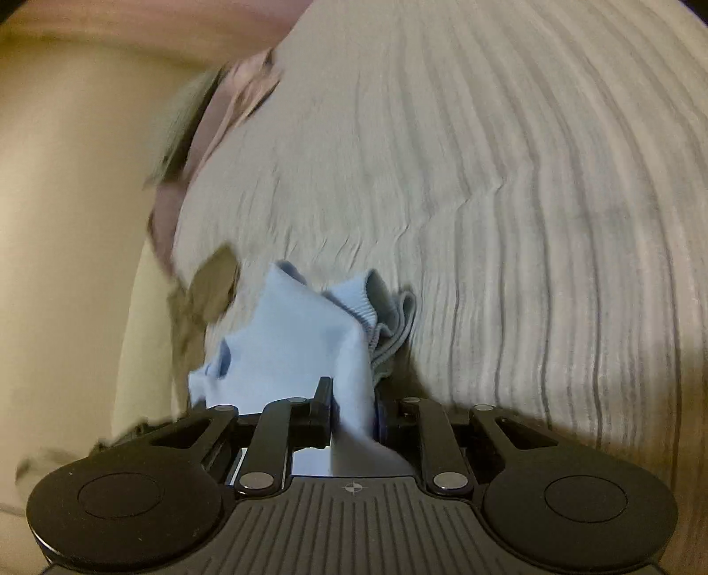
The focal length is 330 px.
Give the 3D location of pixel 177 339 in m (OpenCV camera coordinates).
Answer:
(-0.341, 0.055, 0.557)

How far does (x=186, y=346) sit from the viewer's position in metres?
0.54

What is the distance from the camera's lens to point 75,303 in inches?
36.18

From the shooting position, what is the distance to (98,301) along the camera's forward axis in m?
0.97

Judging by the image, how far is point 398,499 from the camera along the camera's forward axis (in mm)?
54

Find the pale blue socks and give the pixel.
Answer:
(292, 327)

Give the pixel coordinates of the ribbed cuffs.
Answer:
[376, 305]

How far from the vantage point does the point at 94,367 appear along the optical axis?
972 mm

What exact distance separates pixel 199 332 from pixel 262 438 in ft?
1.55

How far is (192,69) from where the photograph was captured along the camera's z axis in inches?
42.03

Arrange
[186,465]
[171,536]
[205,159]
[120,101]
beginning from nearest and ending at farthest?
1. [171,536]
2. [186,465]
3. [205,159]
4. [120,101]

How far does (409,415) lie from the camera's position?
0.313ft

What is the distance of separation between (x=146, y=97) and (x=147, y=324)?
98.3 cm

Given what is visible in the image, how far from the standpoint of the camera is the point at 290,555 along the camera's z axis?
4.0 cm

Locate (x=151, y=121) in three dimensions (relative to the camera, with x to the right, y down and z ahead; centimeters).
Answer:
(-86.3, -79.0, 101.1)

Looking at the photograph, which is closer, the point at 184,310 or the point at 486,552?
the point at 486,552

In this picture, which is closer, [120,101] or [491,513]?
[491,513]

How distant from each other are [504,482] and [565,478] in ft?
0.05

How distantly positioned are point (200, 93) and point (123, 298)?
794mm
